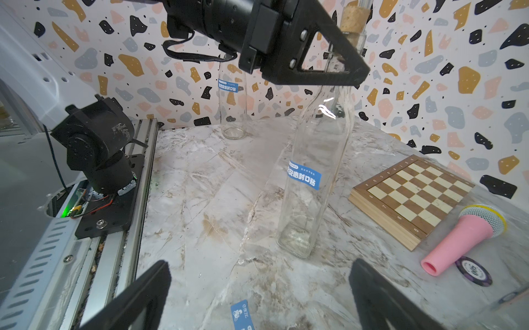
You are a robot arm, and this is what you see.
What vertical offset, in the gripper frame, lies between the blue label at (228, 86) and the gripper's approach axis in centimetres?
4.5 cm up
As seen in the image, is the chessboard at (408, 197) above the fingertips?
yes
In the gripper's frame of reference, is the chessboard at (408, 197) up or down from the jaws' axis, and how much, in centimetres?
11.6 cm down
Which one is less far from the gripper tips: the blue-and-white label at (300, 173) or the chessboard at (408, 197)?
the blue-and-white label
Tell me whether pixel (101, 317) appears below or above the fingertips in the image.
below
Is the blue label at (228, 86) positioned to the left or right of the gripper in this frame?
left
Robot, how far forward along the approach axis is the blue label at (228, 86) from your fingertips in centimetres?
41.7 cm
